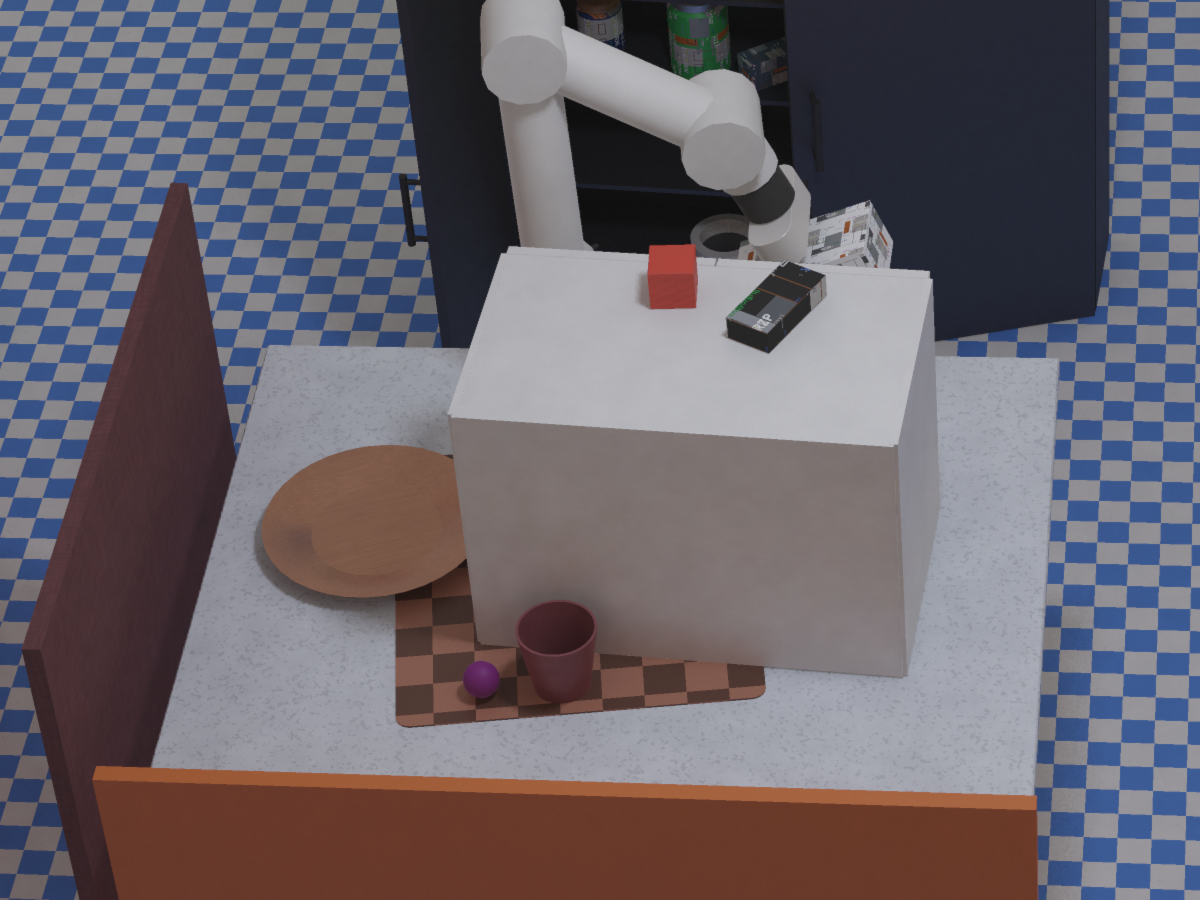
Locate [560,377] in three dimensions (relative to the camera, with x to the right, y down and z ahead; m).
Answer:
(-0.041, -0.076, 4.398)

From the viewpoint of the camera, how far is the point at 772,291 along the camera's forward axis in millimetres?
4433

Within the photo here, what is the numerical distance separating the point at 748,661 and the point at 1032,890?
456 millimetres

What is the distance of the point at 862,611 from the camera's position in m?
4.434

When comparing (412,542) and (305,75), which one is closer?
(412,542)

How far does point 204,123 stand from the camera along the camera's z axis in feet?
20.955

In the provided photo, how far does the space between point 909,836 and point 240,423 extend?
6.191ft

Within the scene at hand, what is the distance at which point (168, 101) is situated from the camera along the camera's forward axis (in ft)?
21.121

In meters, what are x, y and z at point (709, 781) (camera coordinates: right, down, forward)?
(0.115, 0.347, 4.395)

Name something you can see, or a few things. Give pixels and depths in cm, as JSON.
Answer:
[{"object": "cube", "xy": [672, 276], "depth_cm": 444.0}, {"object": "box", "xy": [776, 306], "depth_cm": 441.3}]

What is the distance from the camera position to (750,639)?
4493 mm

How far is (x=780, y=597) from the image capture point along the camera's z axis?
444.4 centimetres

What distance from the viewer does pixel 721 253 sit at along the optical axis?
5.997 meters

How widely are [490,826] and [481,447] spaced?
0.405 metres

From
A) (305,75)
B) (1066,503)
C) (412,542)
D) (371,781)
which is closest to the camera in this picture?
(371,781)

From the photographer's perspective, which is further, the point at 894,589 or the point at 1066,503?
the point at 1066,503

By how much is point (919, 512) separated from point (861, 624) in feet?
0.473

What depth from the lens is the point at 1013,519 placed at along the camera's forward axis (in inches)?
183.68
